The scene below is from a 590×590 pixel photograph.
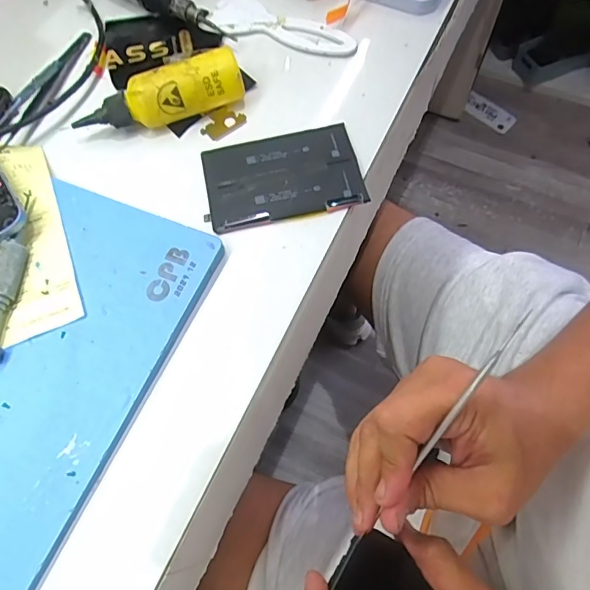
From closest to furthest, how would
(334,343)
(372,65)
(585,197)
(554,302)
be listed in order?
(372,65), (554,302), (334,343), (585,197)

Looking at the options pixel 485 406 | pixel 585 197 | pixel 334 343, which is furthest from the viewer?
pixel 585 197

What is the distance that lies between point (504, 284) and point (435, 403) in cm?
27.2

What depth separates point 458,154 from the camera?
1305mm

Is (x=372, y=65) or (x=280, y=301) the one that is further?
(x=372, y=65)

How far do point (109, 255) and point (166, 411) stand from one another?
0.347 feet

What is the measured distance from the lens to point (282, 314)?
292 mm

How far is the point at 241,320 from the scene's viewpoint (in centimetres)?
29.2

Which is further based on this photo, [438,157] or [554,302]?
[438,157]

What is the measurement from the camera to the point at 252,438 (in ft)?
1.19

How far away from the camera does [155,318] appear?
28.1 cm

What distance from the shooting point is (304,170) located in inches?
12.78

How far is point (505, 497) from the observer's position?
0.24 metres

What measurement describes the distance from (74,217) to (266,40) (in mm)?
212

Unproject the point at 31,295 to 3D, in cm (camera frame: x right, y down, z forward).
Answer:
(-16.3, 0.0, 29.2)

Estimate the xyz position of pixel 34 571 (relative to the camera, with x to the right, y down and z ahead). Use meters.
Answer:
(-0.129, 0.136, 0.234)

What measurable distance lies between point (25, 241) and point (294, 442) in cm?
79.6

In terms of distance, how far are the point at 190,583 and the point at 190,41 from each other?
411mm

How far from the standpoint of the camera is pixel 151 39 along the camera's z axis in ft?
1.29

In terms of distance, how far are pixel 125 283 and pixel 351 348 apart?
0.83 meters

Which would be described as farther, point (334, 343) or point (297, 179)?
point (334, 343)

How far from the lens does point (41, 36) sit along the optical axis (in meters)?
0.41

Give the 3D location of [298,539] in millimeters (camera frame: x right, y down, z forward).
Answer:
(3, 208, 401)
